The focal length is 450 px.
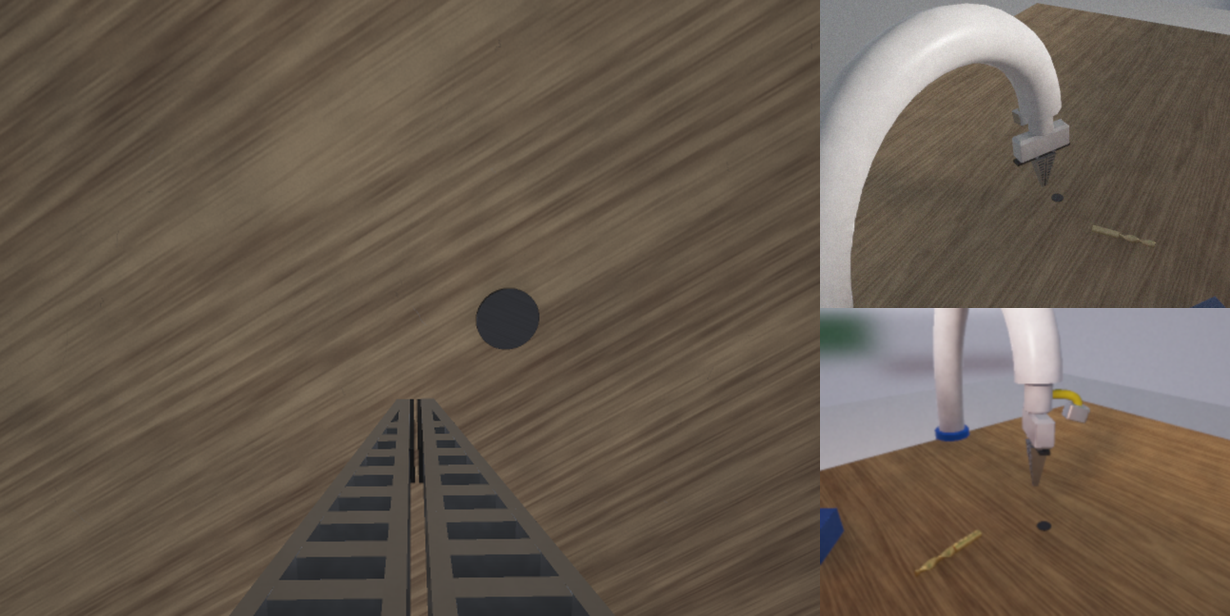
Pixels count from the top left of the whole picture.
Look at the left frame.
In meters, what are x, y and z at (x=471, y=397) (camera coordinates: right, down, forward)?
(0.024, 0.035, 0.175)

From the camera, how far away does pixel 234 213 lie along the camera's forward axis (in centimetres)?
15.2

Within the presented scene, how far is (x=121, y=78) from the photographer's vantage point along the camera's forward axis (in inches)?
5.48

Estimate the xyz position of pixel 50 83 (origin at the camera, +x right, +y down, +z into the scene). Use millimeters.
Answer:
(-110, -69, 139)

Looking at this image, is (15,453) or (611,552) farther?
(611,552)

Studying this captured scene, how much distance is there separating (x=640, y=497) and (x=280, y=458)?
15.2 cm

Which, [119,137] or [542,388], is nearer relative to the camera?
[119,137]

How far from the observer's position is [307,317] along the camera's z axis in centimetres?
16.3

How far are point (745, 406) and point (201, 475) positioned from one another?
0.22 m

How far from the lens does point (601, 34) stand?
14.3 cm

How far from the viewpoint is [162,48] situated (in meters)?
0.14

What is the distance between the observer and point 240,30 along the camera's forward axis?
13.7 cm

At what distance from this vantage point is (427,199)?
0.15 metres

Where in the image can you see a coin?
[508,318]

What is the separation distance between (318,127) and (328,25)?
0.03 metres

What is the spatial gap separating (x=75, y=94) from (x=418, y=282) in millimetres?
123

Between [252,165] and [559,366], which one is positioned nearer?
[252,165]

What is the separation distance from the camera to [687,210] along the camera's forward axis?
160 millimetres
